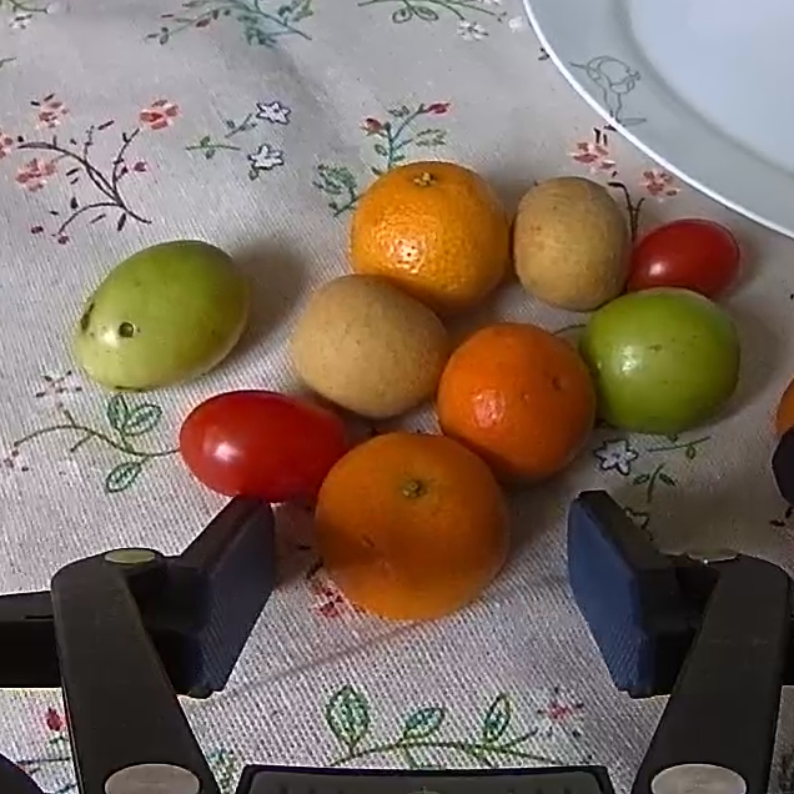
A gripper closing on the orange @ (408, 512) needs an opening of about 1.3in.
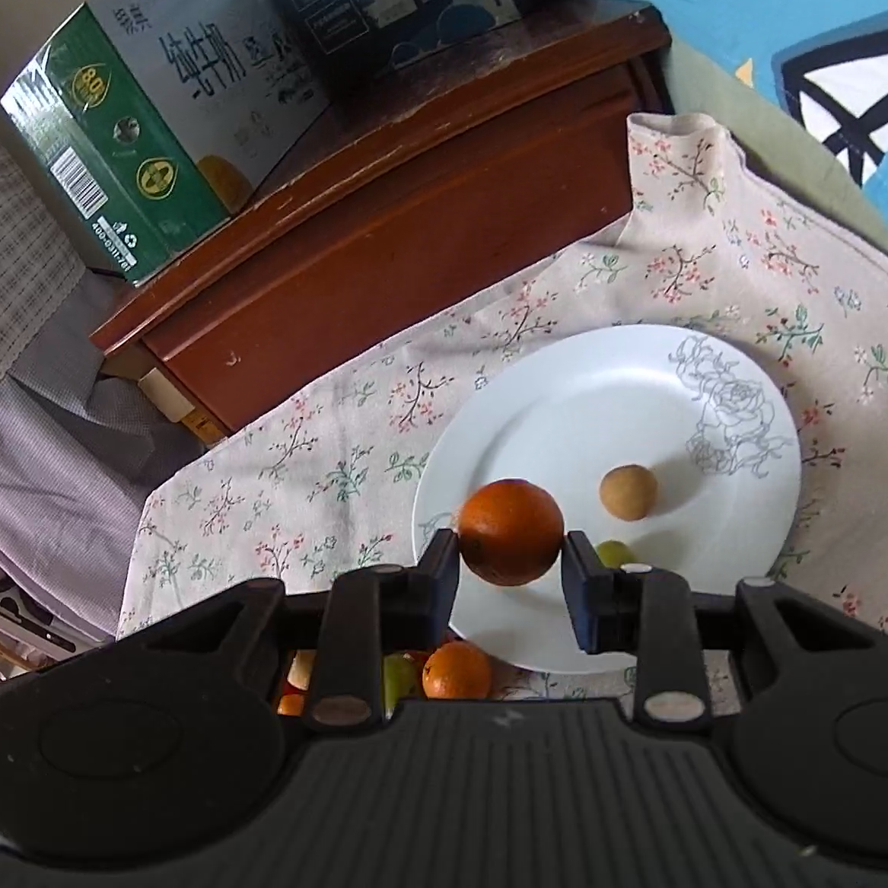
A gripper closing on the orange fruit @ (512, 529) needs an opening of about 1.0in.
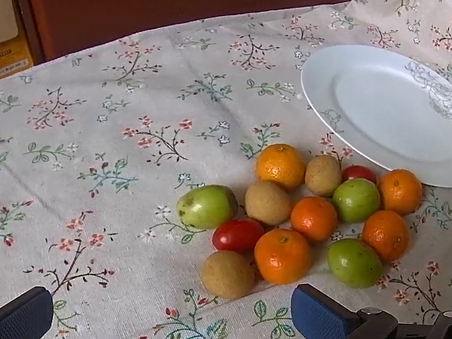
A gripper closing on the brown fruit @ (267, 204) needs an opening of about 1.2in.
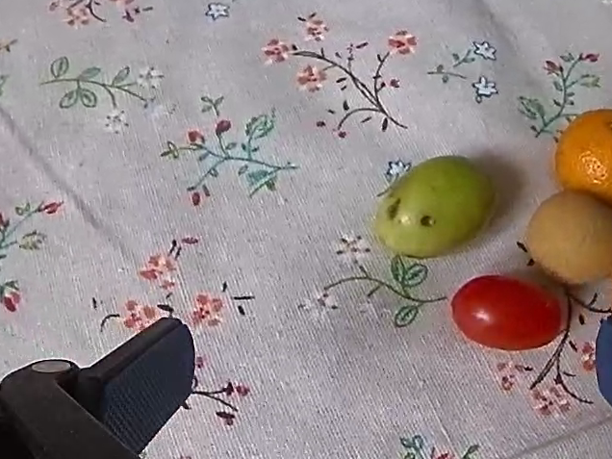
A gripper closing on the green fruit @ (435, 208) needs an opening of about 1.4in.
